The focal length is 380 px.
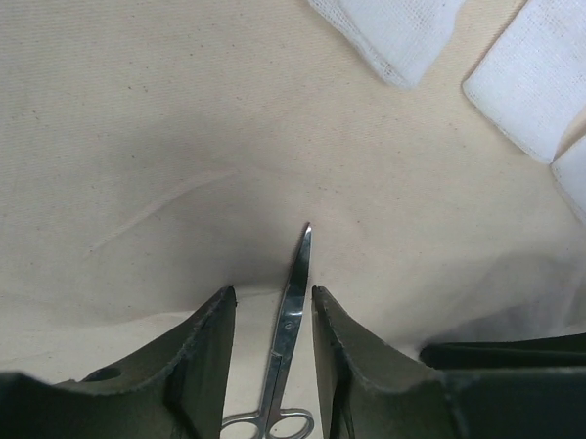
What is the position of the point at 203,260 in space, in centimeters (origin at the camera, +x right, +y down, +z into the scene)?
(-3.2, 1.5, 13.7)

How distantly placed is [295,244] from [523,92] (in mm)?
96

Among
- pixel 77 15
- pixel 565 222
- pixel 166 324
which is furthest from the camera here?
pixel 565 222

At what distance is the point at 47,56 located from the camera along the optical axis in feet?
0.319

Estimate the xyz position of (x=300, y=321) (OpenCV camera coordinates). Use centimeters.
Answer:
(0.3, 4.4, 16.3)

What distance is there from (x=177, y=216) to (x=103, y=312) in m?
0.048

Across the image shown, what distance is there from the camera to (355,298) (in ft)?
0.537

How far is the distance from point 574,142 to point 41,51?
0.181 meters

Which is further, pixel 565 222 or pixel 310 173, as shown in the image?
pixel 565 222

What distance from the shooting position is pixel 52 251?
122 mm

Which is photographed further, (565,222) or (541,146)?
(565,222)

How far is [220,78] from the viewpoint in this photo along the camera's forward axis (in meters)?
0.109

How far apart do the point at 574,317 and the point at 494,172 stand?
0.124 meters

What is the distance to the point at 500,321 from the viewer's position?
0.195 metres

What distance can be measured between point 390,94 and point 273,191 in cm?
5.0

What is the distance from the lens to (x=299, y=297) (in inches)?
6.06

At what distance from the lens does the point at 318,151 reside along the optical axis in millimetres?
127

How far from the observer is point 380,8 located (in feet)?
0.354

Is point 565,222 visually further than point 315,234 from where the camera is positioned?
Yes

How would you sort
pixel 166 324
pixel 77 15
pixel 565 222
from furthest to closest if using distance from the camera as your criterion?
pixel 565 222 > pixel 166 324 > pixel 77 15

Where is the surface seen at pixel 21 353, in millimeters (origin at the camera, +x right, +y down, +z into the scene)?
(-100, 49, 138)

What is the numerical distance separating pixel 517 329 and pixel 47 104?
230 mm

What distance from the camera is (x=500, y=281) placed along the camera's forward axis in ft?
0.589
